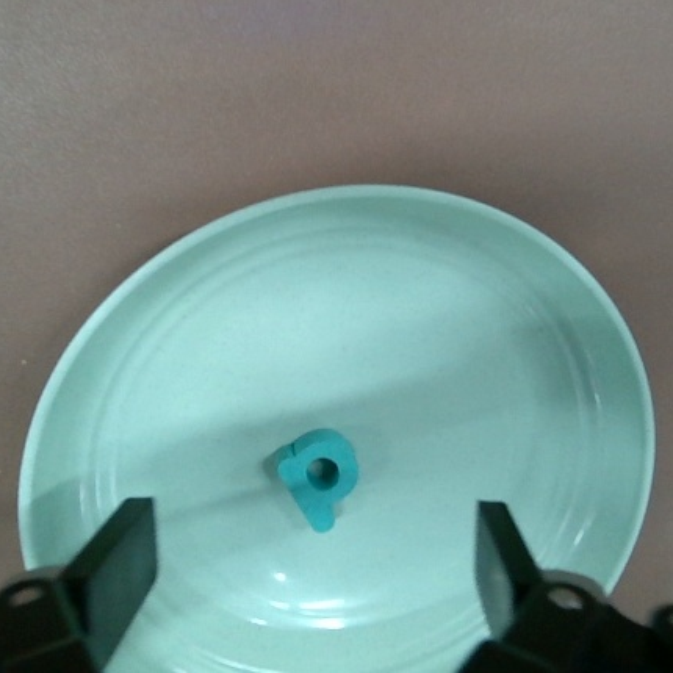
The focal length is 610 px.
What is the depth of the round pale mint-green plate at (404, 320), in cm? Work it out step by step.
True size ≈ 18.9 cm
Opposite edges: (32, 429), (651, 429)
Apparent size = 651 - 32 = 619 px
Distance from the camera = focal length * true size / apparent size = 610 * 18.9 / 619 = 18.6 cm
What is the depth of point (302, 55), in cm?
17.8
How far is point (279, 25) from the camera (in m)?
0.175
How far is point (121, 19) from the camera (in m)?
0.167
